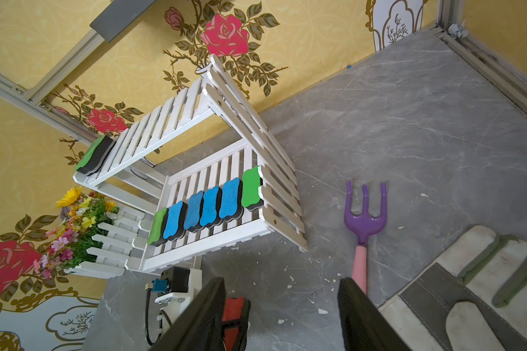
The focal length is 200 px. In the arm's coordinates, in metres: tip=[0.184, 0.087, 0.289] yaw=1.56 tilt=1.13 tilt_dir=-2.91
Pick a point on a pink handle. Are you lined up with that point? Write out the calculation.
Pink handle: at (359, 267)
Spot straight below the gripper: (365, 313)
Gap right in the image ≈ 0.006 m (as if seen from straight overhead; perspective puts the point's pixel left of the landing spot)
Gap up in the image ≈ 0.059 m
Image right, in the arm's axes = (cos(yaw), sin(yaw)) = (cos(1.56), sin(1.56)) = (0.011, 1.000)
Image up, in the arm's axes = (-sin(yaw), cos(yaw)) = (-1.000, 0.011)
Move = gap right * image right + gap up * image up = 0.006 * (0.011, 1.000) + 0.059 * (-1.000, 0.011) = (-0.059, 0.007) m
New position = tip + move = (0.184, 0.087) + (-0.059, 0.007) = (0.125, 0.094) m
Length of the move = sqrt((-0.059)^2 + 0.007^2) = 0.059 m
Lined up (within 0.02 m)? 0.059 >= 0.02, so no
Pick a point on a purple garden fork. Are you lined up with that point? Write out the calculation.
Purple garden fork: at (363, 225)
Spot straight below the gripper: (365, 313)
Gap right in the image ≈ 0.027 m
Gap up in the image ≈ 0.124 m
Image right, in the arm's axes = (cos(yaw), sin(yaw)) = (cos(1.56), sin(1.56)) = (0.011, 1.000)
Image up, in the arm's axes = (-sin(yaw), cos(yaw)) = (-1.000, 0.011)
Move = gap right * image right + gap up * image up = 0.027 * (0.011, 1.000) + 0.124 * (-1.000, 0.011) = (-0.124, 0.028) m
New position = tip + move = (0.184, 0.087) + (-0.124, 0.028) = (0.060, 0.115) m
Length of the move = sqrt((-0.124)^2 + 0.028^2) = 0.127 m
Lined up (within 0.02 m)? 0.127 >= 0.02, so no
